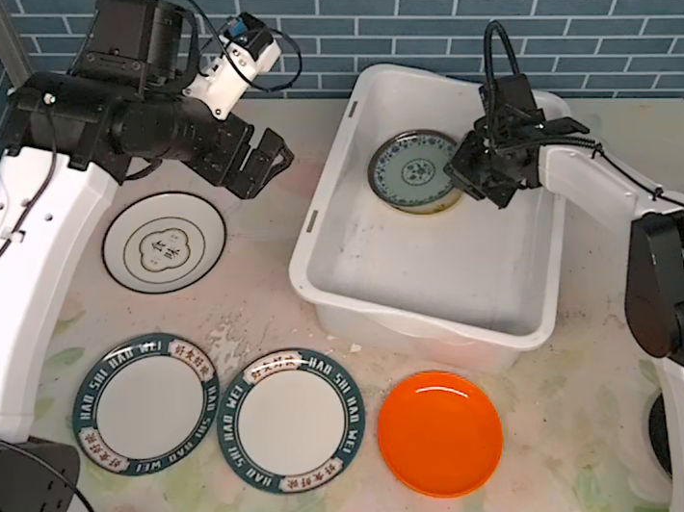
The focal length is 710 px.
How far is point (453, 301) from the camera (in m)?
0.99
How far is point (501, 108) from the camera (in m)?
0.85
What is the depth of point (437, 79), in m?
1.09
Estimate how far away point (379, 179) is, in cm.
110.2
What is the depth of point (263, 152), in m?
0.64
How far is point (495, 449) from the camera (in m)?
0.85
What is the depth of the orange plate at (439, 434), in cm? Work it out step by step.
True span ≈ 15.3 cm
Opposite edges: (377, 434), (501, 434)
Apparent span = 501 - 377 = 124 px
Depth = focal length * true span / apparent span = 710 * 15.3 / 124 = 87.6 cm
